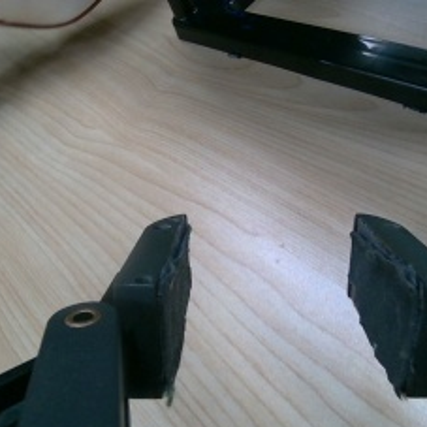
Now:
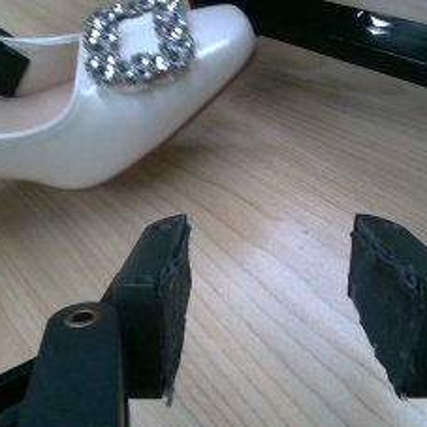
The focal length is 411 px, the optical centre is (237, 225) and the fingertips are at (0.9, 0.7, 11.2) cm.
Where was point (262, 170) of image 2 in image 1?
[241, 187]
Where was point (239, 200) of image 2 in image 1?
[220, 217]
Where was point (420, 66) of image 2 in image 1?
[391, 84]
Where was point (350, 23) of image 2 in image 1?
[327, 44]
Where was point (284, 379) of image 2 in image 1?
[260, 388]
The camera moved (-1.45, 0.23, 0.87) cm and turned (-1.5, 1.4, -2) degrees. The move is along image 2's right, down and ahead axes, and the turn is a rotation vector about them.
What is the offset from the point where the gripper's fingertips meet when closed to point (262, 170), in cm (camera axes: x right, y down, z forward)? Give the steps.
Same point in image 1: (241, 187)
Lens distortion: small
Without the rotation = (241, 187) rotated by (1.5, -1.4, 2) degrees = (232, 176)
Shift in x = 232 - 262 = -30 px
Pixels from centre = 232 - 237 = -5 px
Depth = (focal length × move right - pixels from centre × move ahead) / shift = (411 × (-1.45) - (-5) × 0.87) / (-30) = (-595.95 - (-4.35)) / (-30) = -591.6 / (-30) = 19.7 cm
Right of the camera = (x - centre x) × depth / focal length = (262 - 237) × 19.7 / 411 = 1.2 cm
Down from the camera = (y - centre y) × depth / focal length = (170 - 225) × 19.7 / 411 = -2.6 cm
From the fingertips = (right, down, depth) - fingertips = (1.2, -2.6, 19.7) - (0.9, 0.7, 11.2) = (0.3, -3.3, 8.5) cm
If I closed now, would that point be between the fingertips? no
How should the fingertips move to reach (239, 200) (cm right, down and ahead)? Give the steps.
Same point in image 1: (220, 217)
Lens distortion: small
Without the rotation = (220, 217) rotated by (1.5, -1.4, 2) degrees = (210, 205)
Shift in x = 210 - 239 = -29 px
Pixels from centre = 210 - 237 = -27 px
Depth = (focal length × move right - pixels from centre × move ahead) / shift = (411 × (-1.45) - (-27) × 0.87) / (-29) = (-595.95 - (-23.49)) / (-29) = -572.46 / (-29) = 19.7 cm
Right of the camera = (x - centre x) × depth / focal length = (239 - 237) × 19.7 / 411 = 0.1 cm
Down from the camera = (y - centre y) × depth / focal length = (200 - 225) × 19.7 / 411 = -1.2 cm
From the fingertips = (right, down, depth) - fingertips = (0.1, -1.2, 19.7) - (0.9, 0.7, 11.2) = (-0.8, -1.9, 8.5) cm
If I closed now, would that point be between the fingertips? no
